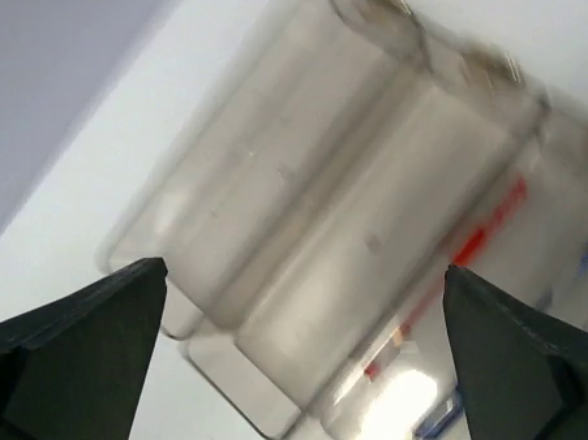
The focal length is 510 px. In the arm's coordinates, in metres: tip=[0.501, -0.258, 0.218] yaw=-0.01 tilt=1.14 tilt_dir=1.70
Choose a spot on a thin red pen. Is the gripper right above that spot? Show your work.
Thin red pen: at (479, 238)
Going straight down, the gripper lands at: (395, 313)
Gap right in the picture ≈ 0.054 m
Gap up in the picture ≈ 0.046 m
Picture right, in the arm's axes = (cos(yaw), sin(yaw)) = (cos(-0.01), sin(-0.01)) = (1.000, -0.010)
Picture up, in the arm's axes = (-sin(yaw), cos(yaw)) = (0.010, 1.000)
Move = gap right × picture right + gap up × picture up = 0.054 × (1.000, -0.010) + 0.046 × (0.010, 1.000) = (0.054, 0.045) m
Goal = tip + move = (0.501, -0.258) + (0.054, 0.045) = (0.555, -0.213) m
Distance to move = √(0.054² + 0.045²) = 0.070 m
Lined up (within 0.02 m)? 0.070 ≥ 0.02, so no
